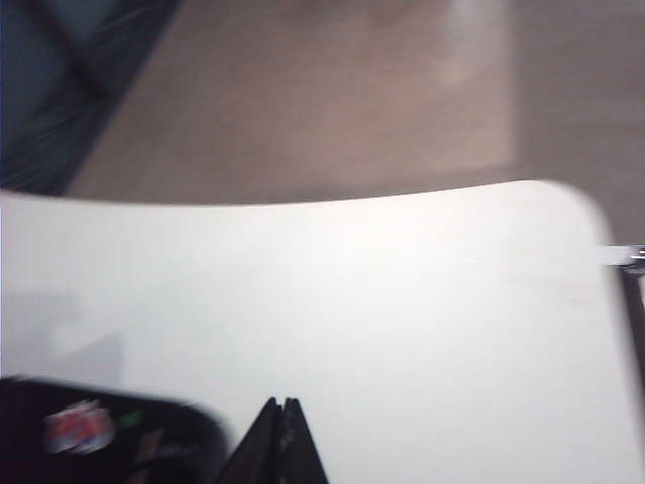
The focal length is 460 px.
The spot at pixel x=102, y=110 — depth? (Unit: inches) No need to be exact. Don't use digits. Seventy-five inches
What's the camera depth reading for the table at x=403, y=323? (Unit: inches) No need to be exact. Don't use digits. Fourteen inches
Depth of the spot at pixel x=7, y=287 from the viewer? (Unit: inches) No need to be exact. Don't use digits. Eighteen inches
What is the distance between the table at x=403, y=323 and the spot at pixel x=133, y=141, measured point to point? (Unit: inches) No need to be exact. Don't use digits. Seventy inches
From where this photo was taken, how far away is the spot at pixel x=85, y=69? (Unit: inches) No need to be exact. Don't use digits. Seventy-one inches
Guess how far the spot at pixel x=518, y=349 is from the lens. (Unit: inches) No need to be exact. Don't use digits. Thirteen inches
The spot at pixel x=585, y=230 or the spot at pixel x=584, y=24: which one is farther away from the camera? The spot at pixel x=584, y=24
